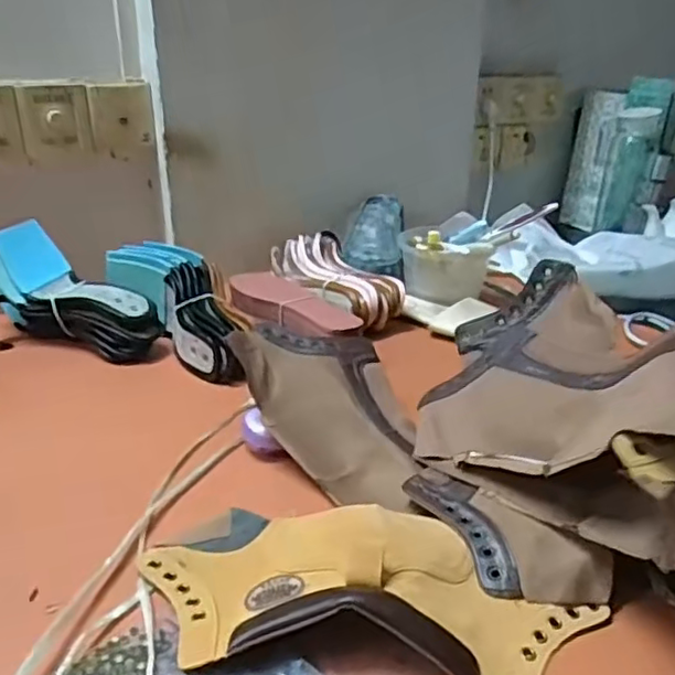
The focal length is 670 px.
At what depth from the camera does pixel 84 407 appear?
0.735m

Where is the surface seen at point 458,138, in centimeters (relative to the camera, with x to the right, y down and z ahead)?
(21.4, -35.2, 119.4)

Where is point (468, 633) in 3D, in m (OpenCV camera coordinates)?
(0.082, 0.186, 0.423)

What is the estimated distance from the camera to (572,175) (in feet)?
4.414

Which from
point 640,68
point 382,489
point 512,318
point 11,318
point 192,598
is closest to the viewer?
point 192,598

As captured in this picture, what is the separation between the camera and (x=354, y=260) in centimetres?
100.5

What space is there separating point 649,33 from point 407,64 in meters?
0.779

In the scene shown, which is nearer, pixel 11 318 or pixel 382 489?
pixel 382 489

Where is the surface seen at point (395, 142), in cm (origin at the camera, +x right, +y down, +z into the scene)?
(10.4, -34.8, 120.6)

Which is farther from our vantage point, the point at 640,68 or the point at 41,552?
the point at 640,68

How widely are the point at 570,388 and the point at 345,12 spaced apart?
0.838 m

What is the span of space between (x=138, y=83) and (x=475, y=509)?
28.71 inches

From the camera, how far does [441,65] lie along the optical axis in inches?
45.06

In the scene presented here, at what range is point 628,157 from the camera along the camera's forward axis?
3.976ft

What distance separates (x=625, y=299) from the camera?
101.2 centimetres

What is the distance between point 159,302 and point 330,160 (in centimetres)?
53.3

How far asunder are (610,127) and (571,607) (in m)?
0.989

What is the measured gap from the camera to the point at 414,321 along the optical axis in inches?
34.19

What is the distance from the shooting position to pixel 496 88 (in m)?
1.175

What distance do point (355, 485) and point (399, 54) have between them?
0.844m

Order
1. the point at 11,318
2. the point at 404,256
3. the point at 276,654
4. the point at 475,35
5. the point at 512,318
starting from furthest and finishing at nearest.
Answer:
the point at 475,35, the point at 404,256, the point at 11,318, the point at 512,318, the point at 276,654

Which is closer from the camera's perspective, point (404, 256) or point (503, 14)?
point (404, 256)

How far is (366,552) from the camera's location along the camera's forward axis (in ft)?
1.402
